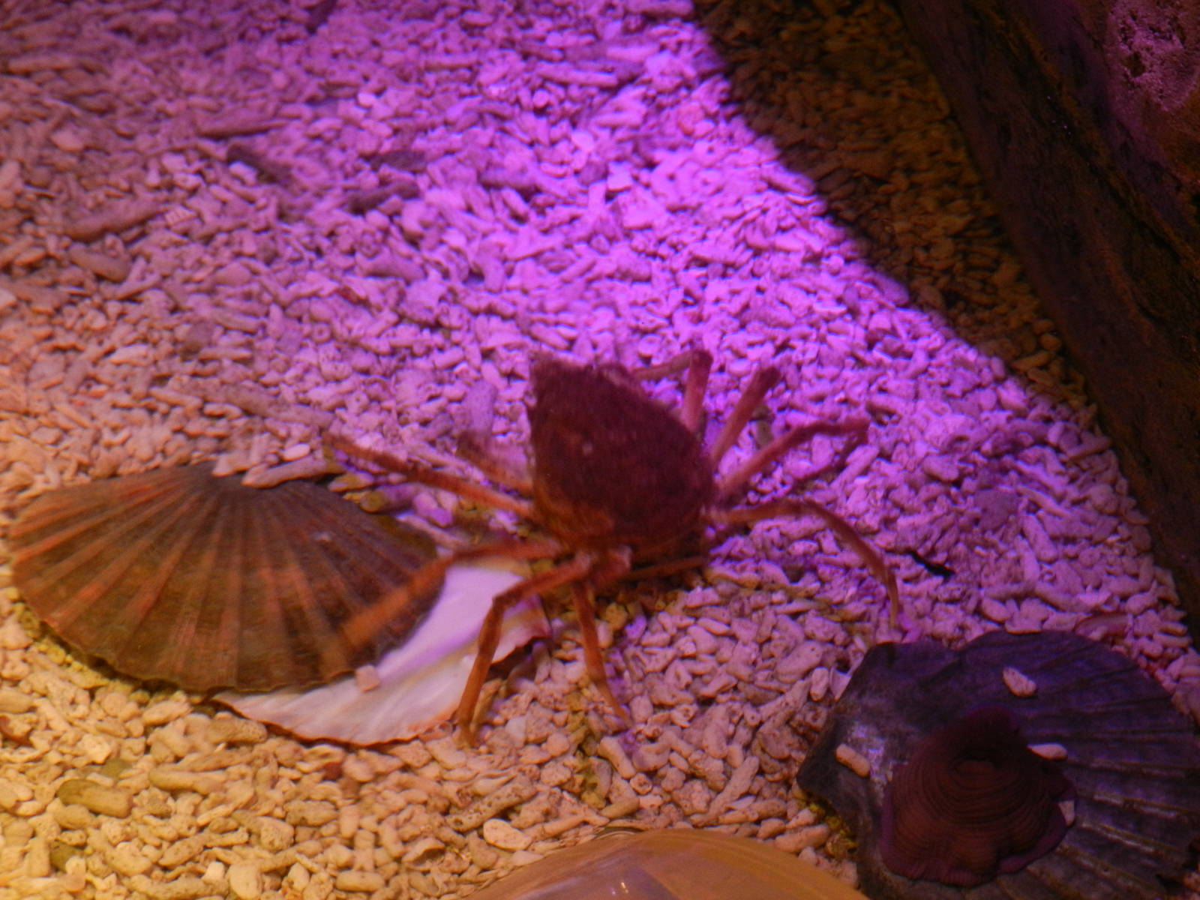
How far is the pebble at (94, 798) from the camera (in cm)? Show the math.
Endpoints: (59, 788), (131, 806)
Physical size ~ 2.2 cm
Size in pixels = sqrt((131 - 59)**2 + (806 - 788)**2) = 74 px
Focal length ~ 3460 px
Depth = focal length * physical size / size in pixels = 3460 * 2.2 / 74 = 102.9 cm
